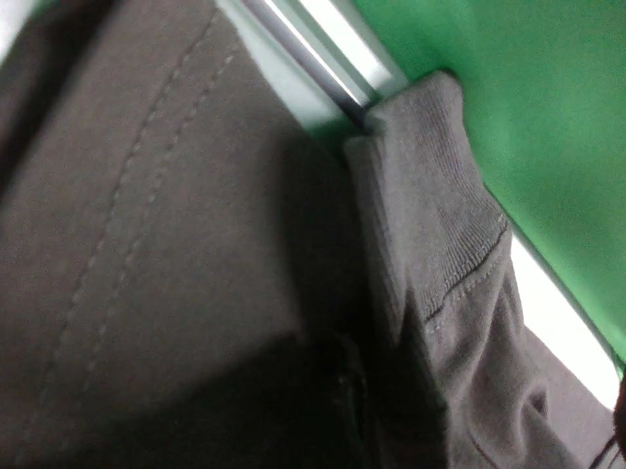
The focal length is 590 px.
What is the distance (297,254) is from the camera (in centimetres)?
12.4

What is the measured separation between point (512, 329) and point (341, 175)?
0.091 metres

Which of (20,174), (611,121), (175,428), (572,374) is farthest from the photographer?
(572,374)

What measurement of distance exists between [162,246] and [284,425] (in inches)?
1.81

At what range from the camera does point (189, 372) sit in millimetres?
103

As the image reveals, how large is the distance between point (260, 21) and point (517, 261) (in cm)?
14.5

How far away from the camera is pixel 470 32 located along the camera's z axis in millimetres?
155

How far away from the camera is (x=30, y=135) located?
7.8cm

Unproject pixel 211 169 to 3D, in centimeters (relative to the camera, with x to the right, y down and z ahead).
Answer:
(-1.9, -1.2, 10.8)

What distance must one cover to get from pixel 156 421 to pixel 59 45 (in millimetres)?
61

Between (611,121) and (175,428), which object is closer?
(175,428)

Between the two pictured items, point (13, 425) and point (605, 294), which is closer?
point (13, 425)

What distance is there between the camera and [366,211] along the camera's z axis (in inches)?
5.03

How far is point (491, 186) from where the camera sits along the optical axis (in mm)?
218

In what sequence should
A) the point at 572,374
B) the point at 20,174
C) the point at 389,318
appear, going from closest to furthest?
1. the point at 20,174
2. the point at 389,318
3. the point at 572,374

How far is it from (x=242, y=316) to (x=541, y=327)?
0.544 ft

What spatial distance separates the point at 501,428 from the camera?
0.588ft

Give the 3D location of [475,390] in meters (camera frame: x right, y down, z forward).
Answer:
(0.047, 0.046, 0.176)

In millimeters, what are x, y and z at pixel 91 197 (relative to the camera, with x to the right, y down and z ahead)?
(-34, -6, 88)

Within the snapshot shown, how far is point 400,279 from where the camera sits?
0.127 meters

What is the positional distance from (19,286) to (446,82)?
0.123 m

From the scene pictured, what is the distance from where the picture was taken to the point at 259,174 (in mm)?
117
